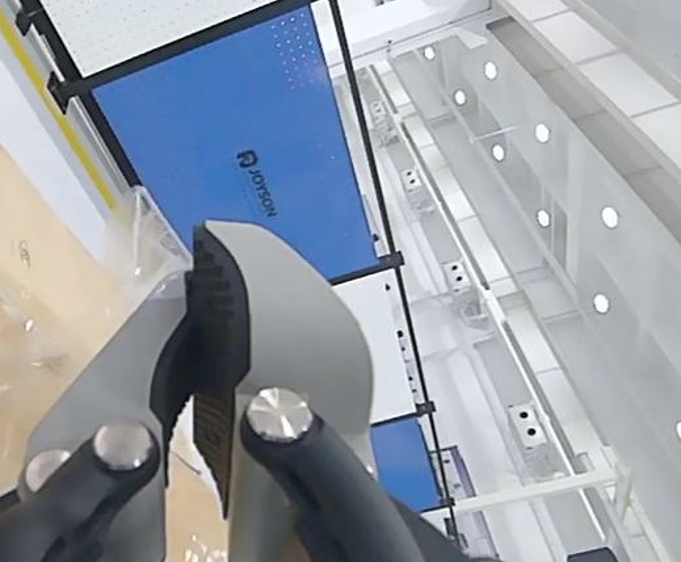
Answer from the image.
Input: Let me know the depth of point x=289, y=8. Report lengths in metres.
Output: About 2.400 m.
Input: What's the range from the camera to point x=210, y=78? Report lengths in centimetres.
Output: About 253.8 cm.
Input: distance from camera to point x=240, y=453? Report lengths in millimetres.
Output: About 82 mm.
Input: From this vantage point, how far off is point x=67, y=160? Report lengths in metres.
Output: About 2.305 m.
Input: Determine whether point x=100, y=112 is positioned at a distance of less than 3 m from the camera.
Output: Yes.
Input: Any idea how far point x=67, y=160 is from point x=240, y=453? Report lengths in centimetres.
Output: About 249.5 cm.
